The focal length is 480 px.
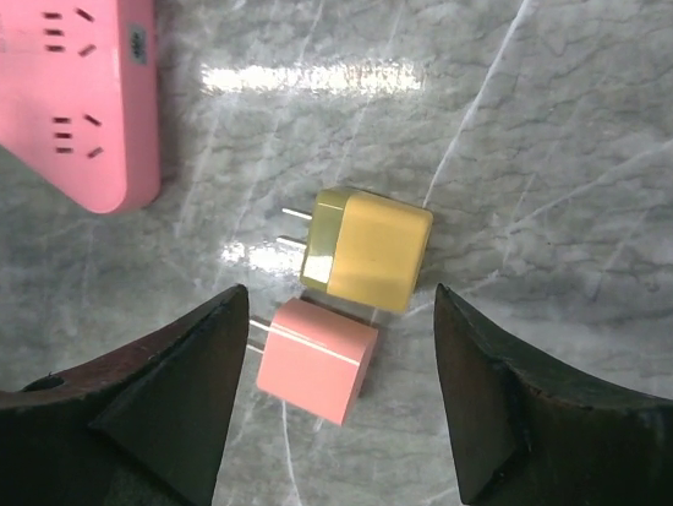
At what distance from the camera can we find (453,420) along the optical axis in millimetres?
118

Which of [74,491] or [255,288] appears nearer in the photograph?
[74,491]

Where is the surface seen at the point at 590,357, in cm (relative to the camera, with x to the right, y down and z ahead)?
(10.3, 4.2, 19.1)

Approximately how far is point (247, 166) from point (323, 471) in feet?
0.511

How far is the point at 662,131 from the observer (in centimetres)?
16.6

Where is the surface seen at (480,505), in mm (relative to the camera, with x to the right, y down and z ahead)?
(28, 49, 94)

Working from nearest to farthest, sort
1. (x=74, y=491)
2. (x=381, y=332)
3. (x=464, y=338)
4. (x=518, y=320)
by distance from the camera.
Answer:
(x=74, y=491) → (x=464, y=338) → (x=518, y=320) → (x=381, y=332)

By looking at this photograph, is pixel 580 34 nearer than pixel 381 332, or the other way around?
pixel 580 34

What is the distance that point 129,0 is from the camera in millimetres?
200

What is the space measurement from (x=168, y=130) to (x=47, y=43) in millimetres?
58

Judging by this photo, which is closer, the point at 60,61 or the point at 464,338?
the point at 464,338

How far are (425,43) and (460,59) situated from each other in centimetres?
1.5

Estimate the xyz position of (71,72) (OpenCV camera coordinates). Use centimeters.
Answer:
(-11.1, -7.5, 20.2)

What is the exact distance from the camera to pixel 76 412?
64 mm

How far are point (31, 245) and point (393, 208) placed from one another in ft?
0.713

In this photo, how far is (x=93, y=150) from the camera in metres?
0.209

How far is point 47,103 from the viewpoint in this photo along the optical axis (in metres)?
0.207

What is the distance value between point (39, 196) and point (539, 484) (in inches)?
11.20

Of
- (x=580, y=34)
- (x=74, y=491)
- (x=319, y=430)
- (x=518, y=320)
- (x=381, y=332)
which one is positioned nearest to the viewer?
(x=74, y=491)

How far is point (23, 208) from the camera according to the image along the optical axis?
0.896 ft

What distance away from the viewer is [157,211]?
244 millimetres

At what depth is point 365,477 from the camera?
239 mm

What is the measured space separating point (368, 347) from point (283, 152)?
9.3 cm
